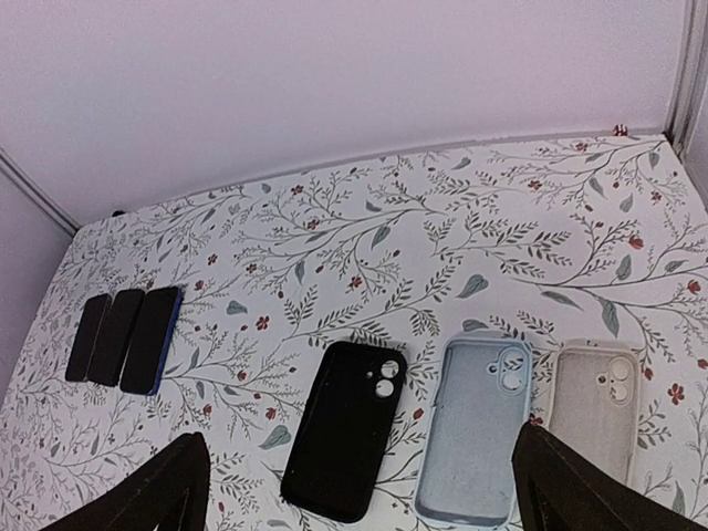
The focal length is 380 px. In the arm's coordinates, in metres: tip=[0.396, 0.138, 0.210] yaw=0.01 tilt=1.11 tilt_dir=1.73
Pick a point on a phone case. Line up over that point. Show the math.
Phone case: at (595, 375)
Spot straight below the gripper: (442, 485)
Error right in the image ≈ 0.133 m
Error up in the image ≈ 0.062 m
Image right, in the arm's axes = (cos(yaw), sin(yaw)) = (cos(0.01), sin(0.01)) = (1.000, 0.010)
Image up, in the arm's axes = (-sin(yaw), cos(yaw)) = (-0.010, 1.000)
Move = error right · image right + error up · image up = 0.133 · (1.000, 0.010) + 0.062 · (-0.010, 1.000) = (0.132, 0.063) m
Target = tip + move = (0.396, 0.138) + (0.132, 0.063) = (0.528, 0.201) m
Length of the move = √(0.132² + 0.063²) = 0.146 m
Lined up before moving (within 0.02 m)? 0.146 ≥ 0.02, so no
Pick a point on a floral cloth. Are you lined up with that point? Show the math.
Floral cloth: at (551, 242)
Spot straight below the gripper: (442, 485)
Error right in the image ≈ 0.135 m
Error up in the image ≈ 0.198 m
Image right, in the arm's axes = (cos(yaw), sin(yaw)) = (cos(0.01), sin(0.01)) = (1.000, 0.010)
Image up, in the arm's axes = (-sin(yaw), cos(yaw)) = (-0.010, 1.000)
Move = error right · image right + error up · image up = 0.135 · (1.000, 0.010) + 0.198 · (-0.010, 1.000) = (0.133, 0.199) m
Target = tip + move = (0.396, 0.138) + (0.133, 0.199) = (0.529, 0.337) m
Length of the move = √(0.133² + 0.199²) = 0.239 m
Lined up (within 0.02 m)? 0.239 ≥ 0.02, so no
